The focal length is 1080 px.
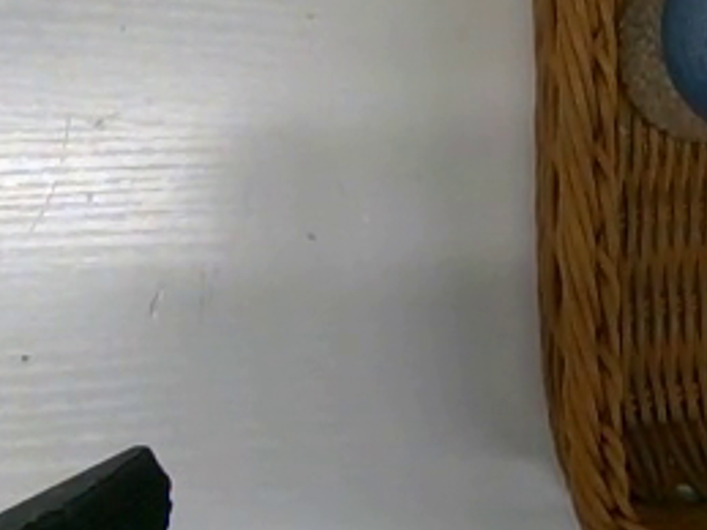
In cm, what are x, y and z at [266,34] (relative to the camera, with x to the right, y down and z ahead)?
(-2.5, -6.8, 33.1)

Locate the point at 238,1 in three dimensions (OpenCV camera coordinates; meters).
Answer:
(-0.032, -0.077, 0.330)

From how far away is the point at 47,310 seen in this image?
0.33 meters

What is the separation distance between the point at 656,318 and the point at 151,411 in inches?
6.35

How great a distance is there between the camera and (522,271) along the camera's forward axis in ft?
1.12

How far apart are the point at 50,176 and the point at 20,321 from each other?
0.04 metres

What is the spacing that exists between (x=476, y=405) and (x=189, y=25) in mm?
145

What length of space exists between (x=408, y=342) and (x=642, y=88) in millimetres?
107

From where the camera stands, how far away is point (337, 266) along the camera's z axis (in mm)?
338

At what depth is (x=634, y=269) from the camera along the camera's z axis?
338 millimetres

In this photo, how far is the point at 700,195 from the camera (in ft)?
1.12

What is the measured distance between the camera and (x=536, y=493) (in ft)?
1.14

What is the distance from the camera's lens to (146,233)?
1.089 ft

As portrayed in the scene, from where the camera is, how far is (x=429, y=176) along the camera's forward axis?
338 mm

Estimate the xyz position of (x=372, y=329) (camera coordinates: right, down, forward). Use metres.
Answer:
(0.007, 0.020, 0.340)

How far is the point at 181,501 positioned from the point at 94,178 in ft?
0.33

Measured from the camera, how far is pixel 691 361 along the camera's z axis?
34.3 cm

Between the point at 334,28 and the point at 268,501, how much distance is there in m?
0.15
